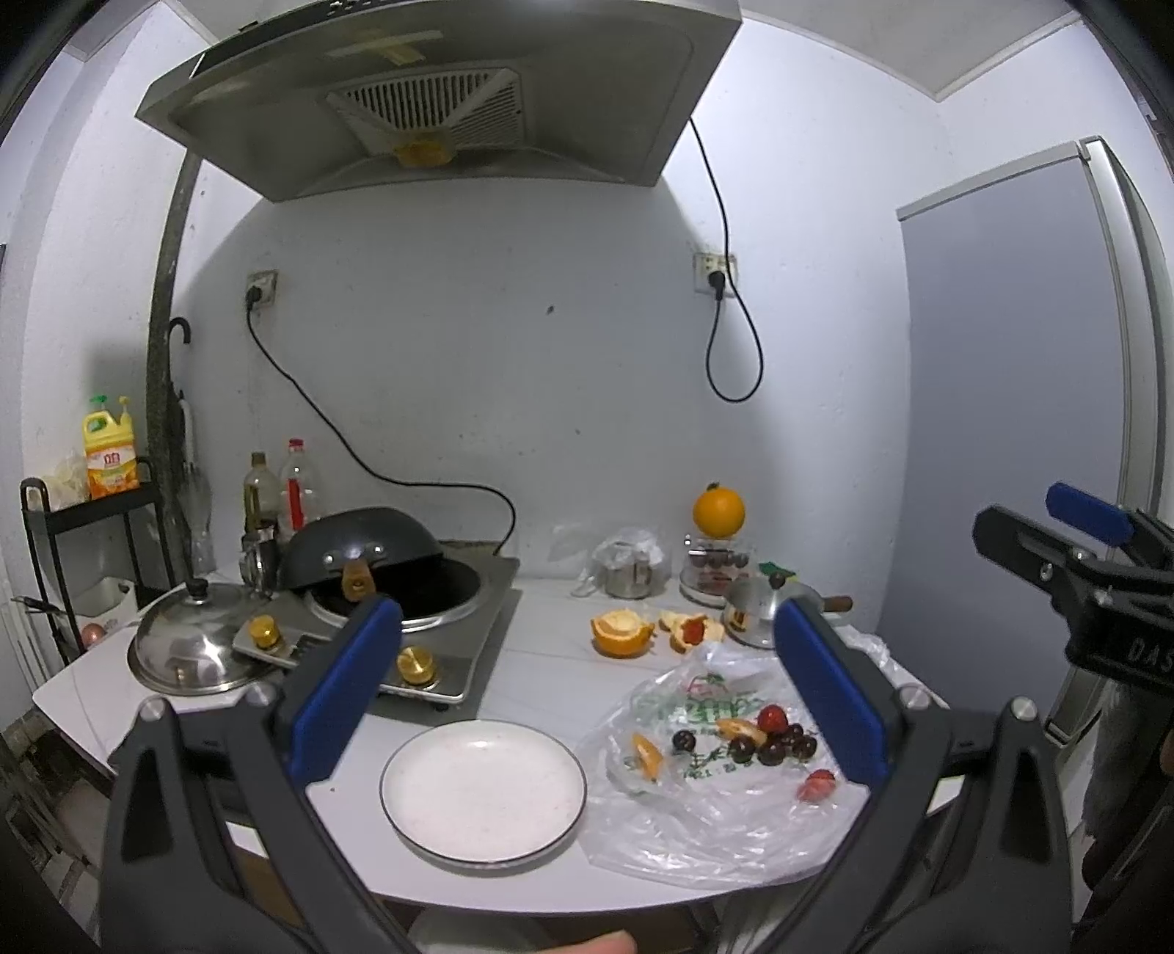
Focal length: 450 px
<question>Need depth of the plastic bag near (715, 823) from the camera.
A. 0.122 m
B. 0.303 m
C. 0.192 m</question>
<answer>B</answer>
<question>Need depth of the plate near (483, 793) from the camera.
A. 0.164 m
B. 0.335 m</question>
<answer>B</answer>
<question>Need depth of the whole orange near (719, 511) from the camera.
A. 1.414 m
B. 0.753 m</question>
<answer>B</answer>
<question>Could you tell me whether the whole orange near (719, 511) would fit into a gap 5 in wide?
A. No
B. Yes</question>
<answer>B</answer>
